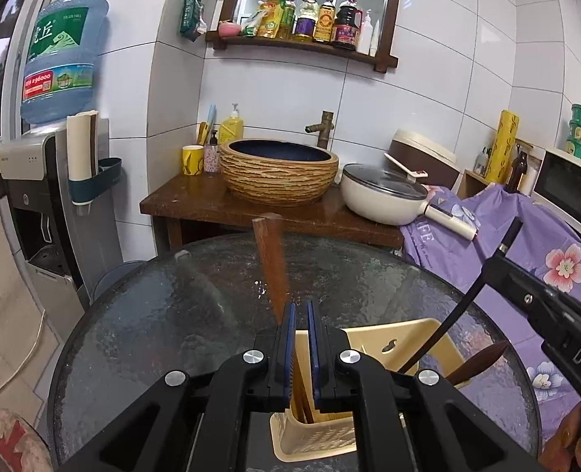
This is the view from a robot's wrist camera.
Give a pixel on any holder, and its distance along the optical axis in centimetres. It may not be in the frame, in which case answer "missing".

(x=324, y=440), 14.2 cm

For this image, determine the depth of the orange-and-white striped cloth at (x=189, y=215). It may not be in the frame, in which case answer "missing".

missing

